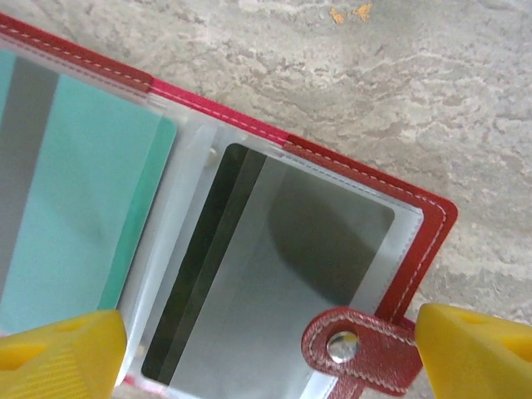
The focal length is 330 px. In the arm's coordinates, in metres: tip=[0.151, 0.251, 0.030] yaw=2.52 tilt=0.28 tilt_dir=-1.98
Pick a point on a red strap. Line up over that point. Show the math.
Red strap: at (385, 365)
Going straight down, the gripper lands at: (272, 306)
Error right in the picture ≈ 0.034 m
Error up in the picture ≈ -0.017 m
Picture right, in the arm's axes = (cos(yaw), sin(yaw)) = (cos(2.52), sin(2.52)) = (-0.813, 0.582)
Picture up, in the arm's axes = (-sin(yaw), cos(yaw)) = (-0.582, -0.813)
Move = error right × picture right + error up × picture up = 0.034 × (-0.813, 0.582) + (-0.017) × (-0.582, -0.813) = (-0.018, 0.034) m
Target = tip + move = (0.151, 0.251) + (-0.018, 0.034) = (0.133, 0.285) m
Length of the move = √((-0.018)² + 0.034²) = 0.038 m
Lined up already (within 0.02 m)? 0.038 ≥ 0.02, so no
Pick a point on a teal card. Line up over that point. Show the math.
Teal card: at (84, 153)
Going straight down, the gripper lands at: (272, 306)
Error right in the picture ≈ -0.054 m
Error up in the picture ≈ 0.049 m
Picture right, in the arm's axes = (cos(yaw), sin(yaw)) = (cos(2.52), sin(2.52)) = (-0.813, 0.582)
Picture up, in the arm's axes = (-sin(yaw), cos(yaw)) = (-0.582, -0.813)
Move = error right × picture right + error up × picture up = -0.054 × (-0.813, 0.582) + 0.049 × (-0.582, -0.813) = (0.015, -0.071) m
Target = tip + move = (0.151, 0.251) + (0.015, -0.071) = (0.166, 0.180) m
Length of the move = √(0.015² + (-0.071)²) = 0.073 m
Lined up already (within 0.02 m)? 0.073 ≥ 0.02, so no
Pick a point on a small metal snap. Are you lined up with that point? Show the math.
Small metal snap: at (342, 345)
Going straight down, the gripper lands at: (272, 306)
Error right in the picture ≈ 0.021 m
Error up in the picture ≈ -0.008 m
Picture right, in the arm's axes = (cos(yaw), sin(yaw)) = (cos(2.52), sin(2.52)) = (-0.813, 0.582)
Picture up, in the arm's axes = (-sin(yaw), cos(yaw)) = (-0.582, -0.813)
Move = error right × picture right + error up × picture up = 0.021 × (-0.813, 0.582) + (-0.008) × (-0.582, -0.813) = (-0.012, 0.019) m
Target = tip + move = (0.151, 0.251) + (-0.012, 0.019) = (0.139, 0.270) m
Length of the move = √((-0.012)² + 0.019²) = 0.022 m
Lined up (within 0.02 m)? 0.022 ≥ 0.02, so no
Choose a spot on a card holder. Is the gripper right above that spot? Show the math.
Card holder: at (270, 230)
Going straight down, the gripper lands at: (272, 306)
Error right in the picture ≈ 0.000 m
Error up in the picture ≈ 0.024 m
Picture right, in the arm's axes = (cos(yaw), sin(yaw)) = (cos(2.52), sin(2.52)) = (-0.813, 0.582)
Picture up, in the arm's axes = (-sin(yaw), cos(yaw)) = (-0.582, -0.813)
Move = error right × picture right + error up × picture up = 0.000 × (-0.813, 0.582) + 0.024 × (-0.582, -0.813) = (-0.014, -0.020) m
Target = tip + move = (0.151, 0.251) + (-0.014, -0.020) = (0.137, 0.231) m
Length of the move = √((-0.014)² + (-0.020)²) = 0.024 m
Lined up (within 0.02 m)? 0.024 ≥ 0.02, so no
